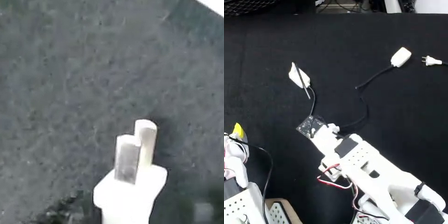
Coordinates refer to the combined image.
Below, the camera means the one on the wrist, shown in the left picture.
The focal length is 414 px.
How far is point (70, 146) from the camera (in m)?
0.121
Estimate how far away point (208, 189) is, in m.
0.126
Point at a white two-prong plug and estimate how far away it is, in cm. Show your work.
Pixel: (128, 195)
Opposite edges: (93, 193), (150, 213)
Apparent size = sqrt((150 - 93)**2 + (213 - 193)**2) = 60 px
Actual size ~ 1.6 cm
Distance from the camera = focal length * actual size / apparent size = 414 * 1.6 / 60 = 11.0 cm
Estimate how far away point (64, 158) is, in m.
0.123
